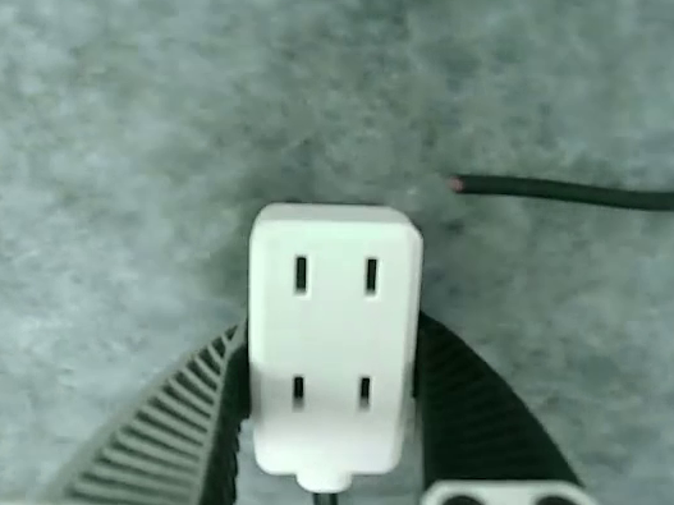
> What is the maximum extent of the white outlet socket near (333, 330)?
0.055 meters
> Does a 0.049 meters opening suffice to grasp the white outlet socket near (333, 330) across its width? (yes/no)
Yes
